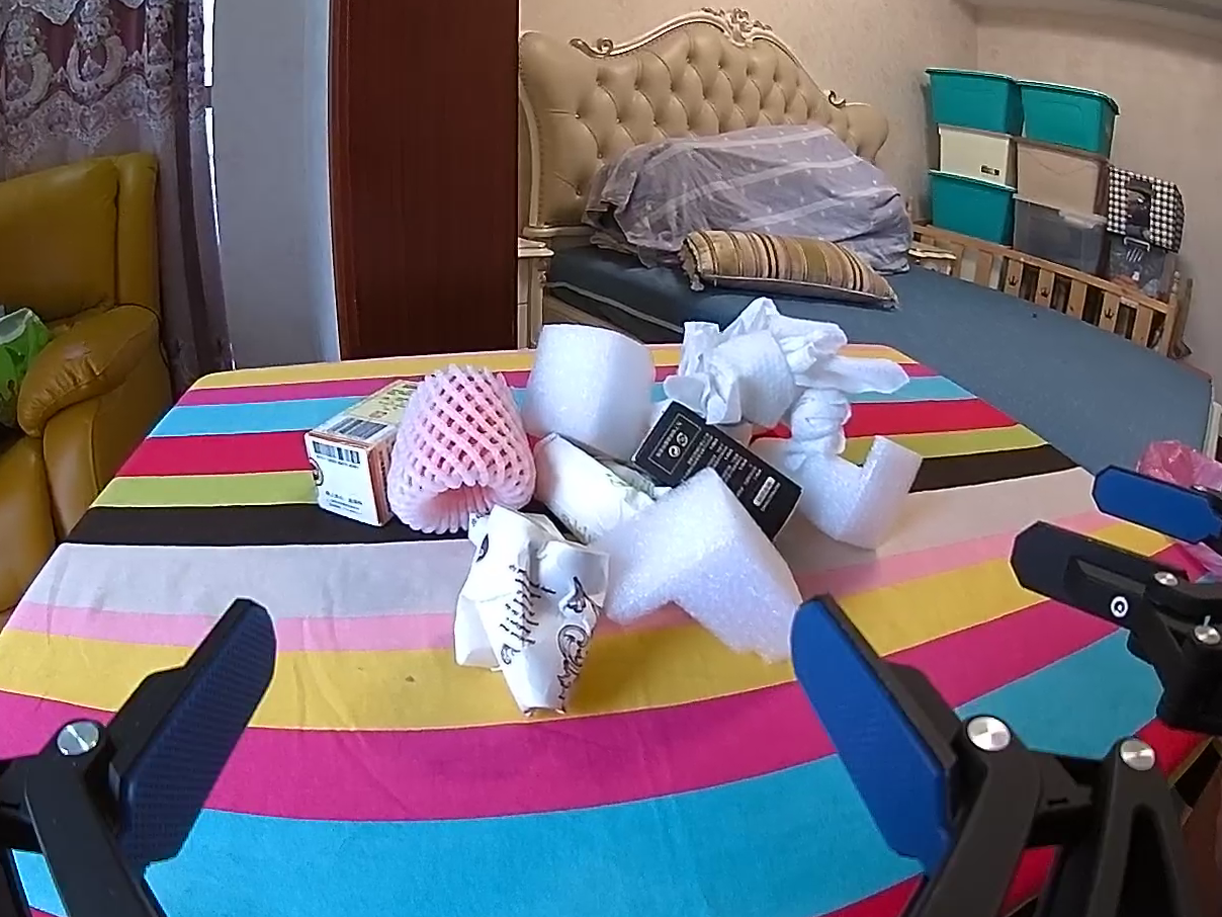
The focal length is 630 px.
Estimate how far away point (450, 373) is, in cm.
34.5
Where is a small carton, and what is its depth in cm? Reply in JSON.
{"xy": [355, 464], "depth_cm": 35.3}
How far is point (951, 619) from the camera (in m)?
0.27
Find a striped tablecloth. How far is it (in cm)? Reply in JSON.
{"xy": [436, 818], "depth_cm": 19.5}
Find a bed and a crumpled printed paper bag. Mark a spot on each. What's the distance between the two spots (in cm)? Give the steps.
Bed: pixel (942, 332), depth ≈ 127.2 cm
Crumpled printed paper bag: pixel (532, 626), depth ≈ 23.0 cm
Offset across the image ≈ 102.9 cm
Depth offset = 127.2 - 23.0 = 104.2 cm
Distance = sqrt(offset across the image^2 + depth offset^2) = sqrt(102.9^2 + 104.2^2) = 146.4 cm
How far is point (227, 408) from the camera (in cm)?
52.2
